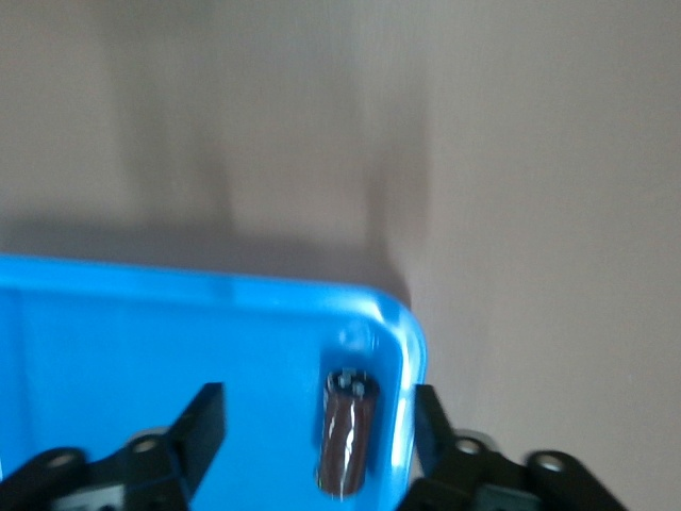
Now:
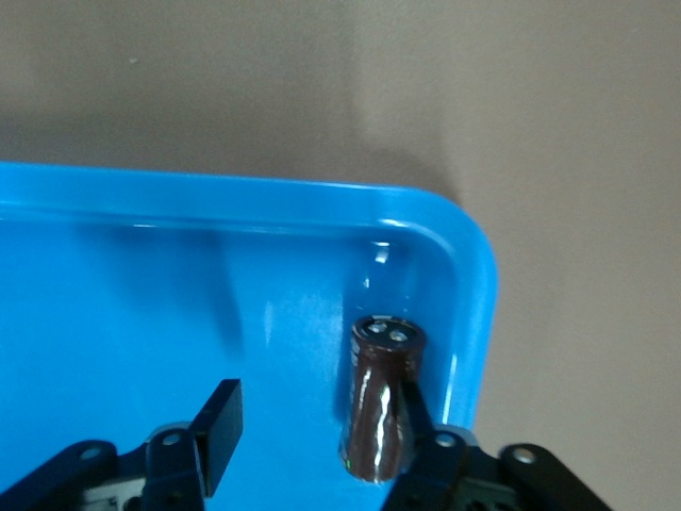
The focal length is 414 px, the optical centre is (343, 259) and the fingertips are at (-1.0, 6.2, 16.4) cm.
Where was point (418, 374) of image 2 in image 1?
[372, 418]
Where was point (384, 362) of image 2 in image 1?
[347, 408]
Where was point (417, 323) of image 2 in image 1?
[375, 378]
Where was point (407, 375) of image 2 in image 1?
[364, 418]
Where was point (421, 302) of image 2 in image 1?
[378, 364]
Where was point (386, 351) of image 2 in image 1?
[348, 401]
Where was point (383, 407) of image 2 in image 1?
[346, 441]
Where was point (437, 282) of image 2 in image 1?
[387, 352]
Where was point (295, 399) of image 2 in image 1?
[281, 432]
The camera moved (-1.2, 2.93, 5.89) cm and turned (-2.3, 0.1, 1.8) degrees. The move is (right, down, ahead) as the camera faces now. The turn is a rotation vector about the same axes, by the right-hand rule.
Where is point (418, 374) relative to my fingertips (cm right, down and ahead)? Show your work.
Match in image 1: (372, 418)
Lens distortion: small
Without the rotation = (372, 418) rotated by (2.3, -0.1, -1.8) degrees = (376, 398)
Shift in x = 376 - 418 = -42 px
Pixels from centre = 376 - 343 = 33 px
Depth = (focal length × move right - pixels from centre × move ahead) / shift = (414 × (-1.2) - 33 × 5.89) / (-42) = (-496.8 - 194.37) / (-42) = -691.17 / (-42) = 16.5 cm
Right of the camera = (x - centre x) × depth / focal length = (418 - 343) × 16.5 / 414 = 3.0 cm
Down from the camera = (y - centre y) × depth / focal length = (374 - 259) × 16.5 / 414 = 4.6 cm
Offset = (right, down, depth) - fingertips = (3.0, 4.6, 16.5) - (-1.0, 6.2, 16.4) = (4.0, -1.6, 0.1) cm
Would closing now pinch that exact spot? maybe
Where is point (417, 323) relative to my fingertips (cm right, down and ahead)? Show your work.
Match in image 1: (375, 378)
Lens distortion: small
Without the rotation = (375, 378) rotated by (2.3, -0.1, -1.8) degrees = (377, 359)
Shift in x = 377 - 417 = -40 px
Pixels from centre = 377 - 343 = 34 px
Depth = (focal length × move right - pixels from centre × move ahead) / shift = (414 × (-1.2) - 34 × 5.89) / (-40) = (-496.8 - 200.26) / (-40) = -697.06 / (-40) = 17.4 cm
Right of the camera = (x - centre x) × depth / focal length = (417 - 343) × 17.4 / 414 = 3.1 cm
Down from the camera = (y - centre y) × depth / focal length = (323 - 259) × 17.4 / 414 = 2.7 cm
Offset = (right, down, depth) - fingertips = (3.1, 2.7, 17.4) - (-1.0, 6.2, 16.4) = (4.1, -3.5, 1.0) cm
Would closing now pinch that exact spot? no
